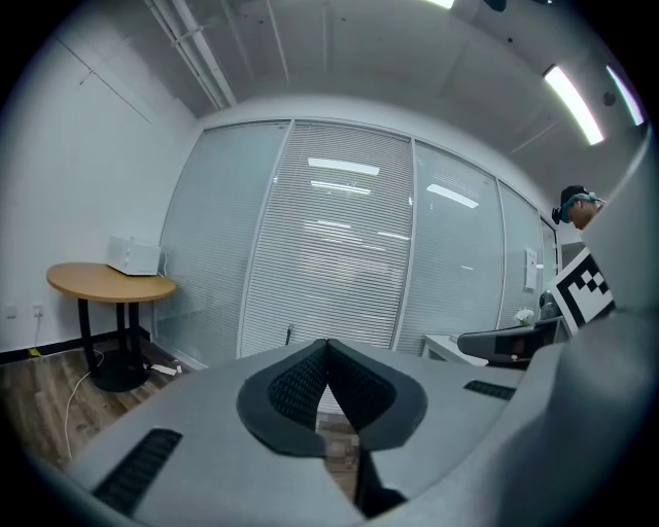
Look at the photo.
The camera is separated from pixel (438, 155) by 940 mm.
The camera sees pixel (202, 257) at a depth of 905 mm.
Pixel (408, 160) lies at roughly 952 mm from the camera.
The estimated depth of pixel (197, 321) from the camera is 858 mm.
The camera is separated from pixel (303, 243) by 912 mm.
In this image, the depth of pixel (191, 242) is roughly 915 mm.
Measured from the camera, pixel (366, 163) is 957 mm away.
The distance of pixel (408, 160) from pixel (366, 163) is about 337 mm.
